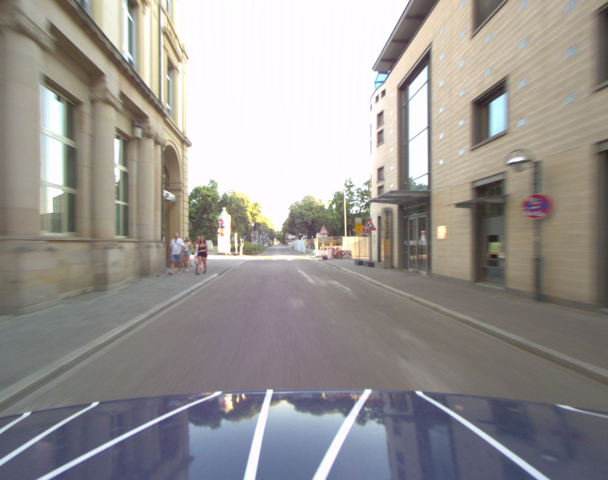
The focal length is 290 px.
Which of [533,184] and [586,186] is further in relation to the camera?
[533,184]

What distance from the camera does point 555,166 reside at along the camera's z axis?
728 centimetres

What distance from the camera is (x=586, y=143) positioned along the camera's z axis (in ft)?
21.8

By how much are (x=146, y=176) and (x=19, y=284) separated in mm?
6689

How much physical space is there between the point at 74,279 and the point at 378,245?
17057 millimetres

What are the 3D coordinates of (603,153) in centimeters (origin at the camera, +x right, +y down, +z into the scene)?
(566, -166, 636)

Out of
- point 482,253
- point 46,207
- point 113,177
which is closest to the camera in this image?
point 46,207

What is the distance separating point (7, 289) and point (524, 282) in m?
11.5

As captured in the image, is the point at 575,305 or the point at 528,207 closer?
the point at 575,305

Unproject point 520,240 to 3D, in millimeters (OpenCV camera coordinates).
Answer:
(5444, 36, 8171)

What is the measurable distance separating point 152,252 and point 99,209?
3.32 metres

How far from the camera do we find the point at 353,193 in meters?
62.0

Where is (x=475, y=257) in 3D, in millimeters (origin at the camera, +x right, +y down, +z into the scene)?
(5328, 572, 9976)

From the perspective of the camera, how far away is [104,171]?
7828mm

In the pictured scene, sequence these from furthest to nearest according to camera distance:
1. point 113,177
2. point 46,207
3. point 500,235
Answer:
point 500,235
point 113,177
point 46,207

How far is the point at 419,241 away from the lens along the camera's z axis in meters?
14.1

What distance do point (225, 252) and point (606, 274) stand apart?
28970 mm

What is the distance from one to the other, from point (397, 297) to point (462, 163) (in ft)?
16.7

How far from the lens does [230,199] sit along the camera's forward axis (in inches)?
2032

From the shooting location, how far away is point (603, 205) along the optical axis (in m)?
6.40

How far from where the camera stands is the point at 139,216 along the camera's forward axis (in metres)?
10.5

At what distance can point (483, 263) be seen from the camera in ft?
32.5

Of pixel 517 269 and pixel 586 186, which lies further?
pixel 517 269
